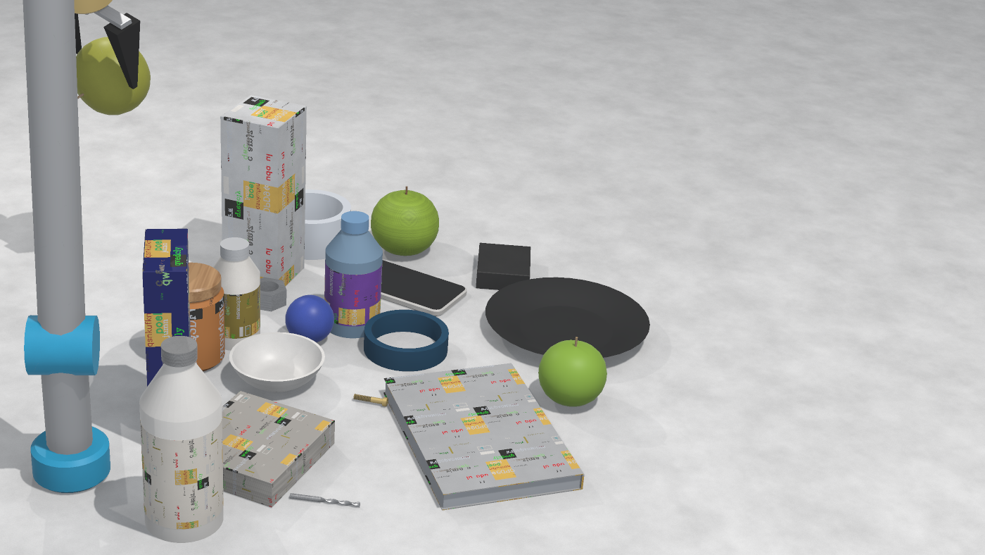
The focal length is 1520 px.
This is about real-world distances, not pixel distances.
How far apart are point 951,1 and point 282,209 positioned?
68.88 inches

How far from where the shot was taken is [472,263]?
72.57 inches

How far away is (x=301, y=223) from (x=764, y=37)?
1.21m

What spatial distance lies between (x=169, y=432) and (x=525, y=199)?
0.83 meters

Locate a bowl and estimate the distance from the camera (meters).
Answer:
(276, 360), 1.604 meters

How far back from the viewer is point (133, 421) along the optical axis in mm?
1497

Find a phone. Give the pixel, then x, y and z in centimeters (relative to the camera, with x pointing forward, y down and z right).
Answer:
[418, 289], at (175.9, 1.4, -8.5)

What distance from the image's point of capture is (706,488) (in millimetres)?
1465

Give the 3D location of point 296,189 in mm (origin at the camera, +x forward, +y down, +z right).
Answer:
(1729, -100, -223)

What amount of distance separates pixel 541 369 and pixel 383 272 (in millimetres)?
306

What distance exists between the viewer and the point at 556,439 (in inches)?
58.63

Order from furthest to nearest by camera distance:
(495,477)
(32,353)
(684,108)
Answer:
1. (684,108)
2. (495,477)
3. (32,353)

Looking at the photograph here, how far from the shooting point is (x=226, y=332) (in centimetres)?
161.7

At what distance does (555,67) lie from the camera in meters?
2.47

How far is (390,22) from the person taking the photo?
102.71 inches

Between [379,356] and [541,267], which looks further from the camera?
[541,267]

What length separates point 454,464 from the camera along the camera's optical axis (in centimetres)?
143.9

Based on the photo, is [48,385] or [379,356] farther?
[379,356]

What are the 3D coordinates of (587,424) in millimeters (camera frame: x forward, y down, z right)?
(1550, 149, 97)
